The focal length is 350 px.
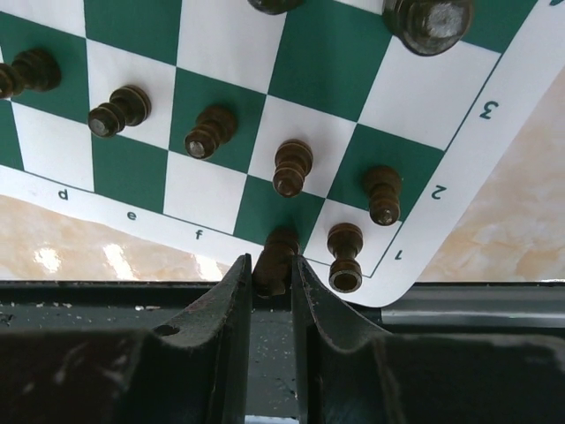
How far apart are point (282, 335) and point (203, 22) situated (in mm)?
174

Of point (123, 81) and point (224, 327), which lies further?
point (123, 81)

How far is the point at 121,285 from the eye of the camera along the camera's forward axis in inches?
8.64

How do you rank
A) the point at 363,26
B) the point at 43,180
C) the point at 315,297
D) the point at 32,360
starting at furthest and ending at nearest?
the point at 43,180 > the point at 363,26 > the point at 315,297 > the point at 32,360

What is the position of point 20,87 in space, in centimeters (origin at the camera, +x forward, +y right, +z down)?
(12.9, -9.8, -4.8)

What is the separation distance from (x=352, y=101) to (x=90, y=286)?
0.201m

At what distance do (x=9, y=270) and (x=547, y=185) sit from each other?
305mm

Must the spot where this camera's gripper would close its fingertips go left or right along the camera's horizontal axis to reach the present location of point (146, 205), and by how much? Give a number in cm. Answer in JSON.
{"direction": "left", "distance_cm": 6.5}

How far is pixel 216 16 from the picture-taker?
12.3 cm

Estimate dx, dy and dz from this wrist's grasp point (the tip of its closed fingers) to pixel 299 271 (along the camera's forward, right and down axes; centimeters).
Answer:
(-3.0, 1.0, -0.1)

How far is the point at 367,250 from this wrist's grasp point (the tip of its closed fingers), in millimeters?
50

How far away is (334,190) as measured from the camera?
0.155 meters

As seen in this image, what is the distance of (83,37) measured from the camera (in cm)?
13.4

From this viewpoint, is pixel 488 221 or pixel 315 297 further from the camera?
pixel 488 221

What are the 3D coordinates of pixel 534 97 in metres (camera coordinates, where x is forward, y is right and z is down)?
(0.122, 0.090, -0.042)

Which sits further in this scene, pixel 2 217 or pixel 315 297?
pixel 2 217

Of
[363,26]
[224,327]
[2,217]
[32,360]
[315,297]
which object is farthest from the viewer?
[2,217]

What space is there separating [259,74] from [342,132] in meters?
0.040

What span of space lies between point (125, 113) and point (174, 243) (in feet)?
0.251

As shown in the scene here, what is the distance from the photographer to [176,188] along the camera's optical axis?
0.167 meters

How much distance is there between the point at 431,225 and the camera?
15.7 cm

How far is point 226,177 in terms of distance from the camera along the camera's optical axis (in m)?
0.160

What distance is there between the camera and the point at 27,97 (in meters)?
0.152

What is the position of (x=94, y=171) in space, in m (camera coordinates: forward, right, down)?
(0.169, -0.092, -0.021)

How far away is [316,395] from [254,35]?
11.7cm

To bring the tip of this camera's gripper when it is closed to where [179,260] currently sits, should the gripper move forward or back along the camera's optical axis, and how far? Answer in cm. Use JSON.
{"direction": "forward", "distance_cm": 4.7}

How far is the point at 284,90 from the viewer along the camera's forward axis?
134 millimetres
